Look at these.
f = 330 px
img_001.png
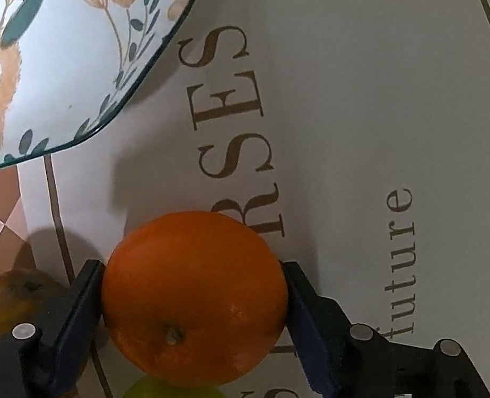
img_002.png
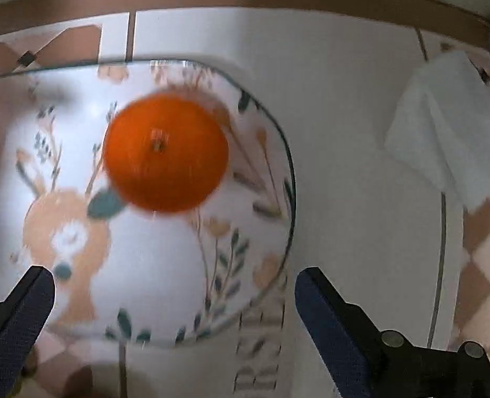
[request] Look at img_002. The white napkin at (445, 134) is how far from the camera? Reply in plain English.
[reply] Somewhere near 7.9 inches.
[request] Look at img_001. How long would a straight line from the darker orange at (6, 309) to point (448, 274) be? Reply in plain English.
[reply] That's roughly 7.3 inches.
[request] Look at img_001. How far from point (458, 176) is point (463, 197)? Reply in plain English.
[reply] Best guess: 0.4 inches.
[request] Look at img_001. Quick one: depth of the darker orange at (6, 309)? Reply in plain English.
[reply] About 3.9 inches from the camera.
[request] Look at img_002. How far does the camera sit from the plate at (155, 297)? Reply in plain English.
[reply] I'd estimate 7.1 inches.
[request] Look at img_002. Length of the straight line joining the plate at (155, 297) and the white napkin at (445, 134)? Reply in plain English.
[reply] I get 8.8 inches.
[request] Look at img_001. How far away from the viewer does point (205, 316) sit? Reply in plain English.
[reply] Approximately 3.3 inches.
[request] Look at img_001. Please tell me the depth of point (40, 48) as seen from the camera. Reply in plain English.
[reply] It's roughly 4.8 inches from the lens.
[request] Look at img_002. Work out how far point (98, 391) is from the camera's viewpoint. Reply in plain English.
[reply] The camera is 7.3 inches from point (98, 391).
